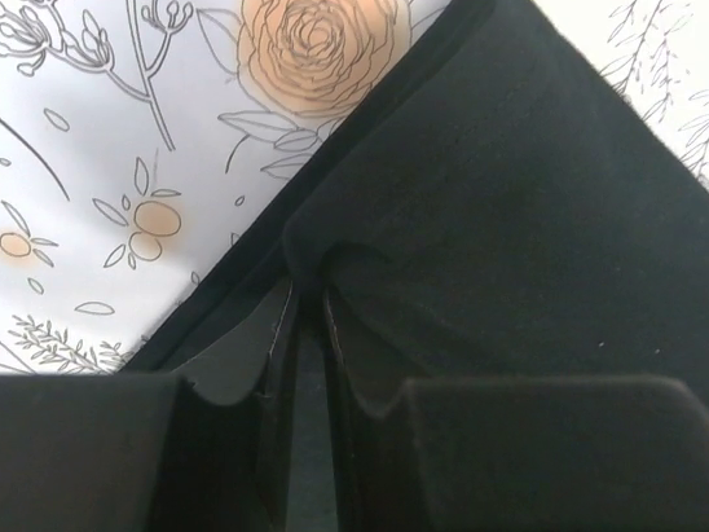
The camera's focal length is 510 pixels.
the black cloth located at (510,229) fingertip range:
0.06 m
